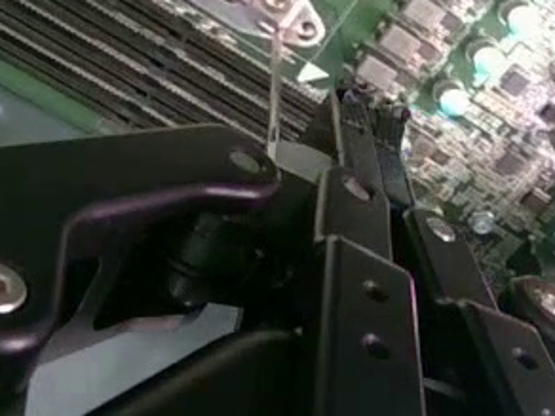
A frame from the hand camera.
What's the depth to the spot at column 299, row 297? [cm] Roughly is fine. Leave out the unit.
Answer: 10
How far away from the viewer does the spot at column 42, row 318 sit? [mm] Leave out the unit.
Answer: 73
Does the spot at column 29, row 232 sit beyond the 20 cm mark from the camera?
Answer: No
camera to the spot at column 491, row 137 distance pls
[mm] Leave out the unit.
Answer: 223
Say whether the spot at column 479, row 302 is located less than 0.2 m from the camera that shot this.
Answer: Yes
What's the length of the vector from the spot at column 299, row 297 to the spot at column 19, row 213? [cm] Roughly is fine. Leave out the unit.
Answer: 4
